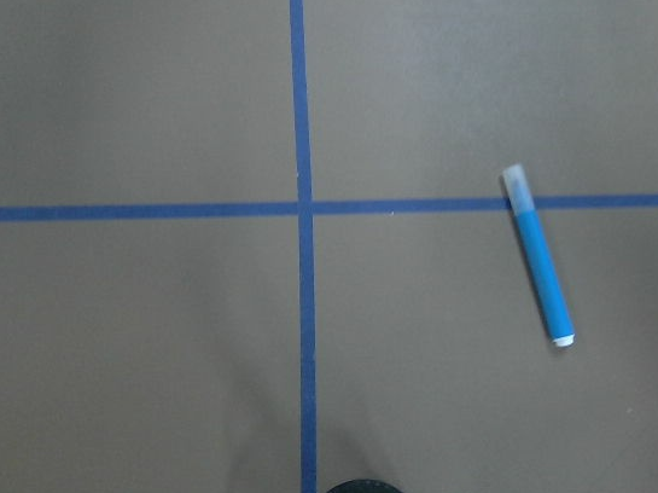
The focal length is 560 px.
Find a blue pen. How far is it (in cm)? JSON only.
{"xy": [543, 272], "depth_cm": 43.9}
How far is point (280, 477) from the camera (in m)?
0.392
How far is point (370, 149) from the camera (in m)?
0.462
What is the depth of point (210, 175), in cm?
43.5
